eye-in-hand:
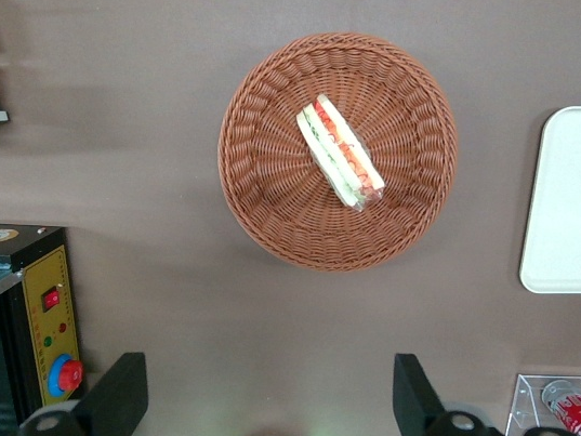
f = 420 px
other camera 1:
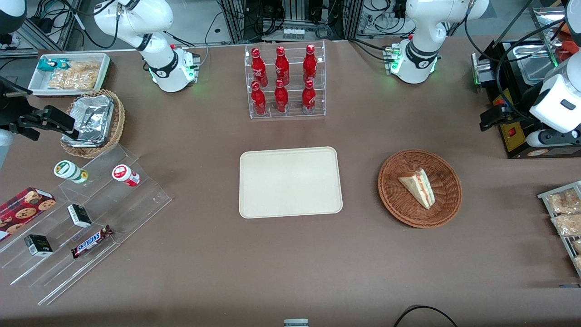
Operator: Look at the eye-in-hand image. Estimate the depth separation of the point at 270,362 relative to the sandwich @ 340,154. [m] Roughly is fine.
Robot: About 0.19m.
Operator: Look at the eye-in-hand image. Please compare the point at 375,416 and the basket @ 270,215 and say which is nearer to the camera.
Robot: The basket @ 270,215.
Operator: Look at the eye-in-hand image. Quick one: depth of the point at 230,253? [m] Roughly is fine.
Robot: About 0.61m.
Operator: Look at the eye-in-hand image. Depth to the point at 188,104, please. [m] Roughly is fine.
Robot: About 0.56m.
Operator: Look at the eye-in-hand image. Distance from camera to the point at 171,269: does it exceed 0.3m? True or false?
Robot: True.
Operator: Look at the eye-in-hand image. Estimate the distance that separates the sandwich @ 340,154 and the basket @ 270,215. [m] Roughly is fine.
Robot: About 0.15m.
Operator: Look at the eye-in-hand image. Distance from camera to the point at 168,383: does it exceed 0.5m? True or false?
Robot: True.
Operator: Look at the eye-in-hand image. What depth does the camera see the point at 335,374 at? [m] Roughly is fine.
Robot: About 0.66m.
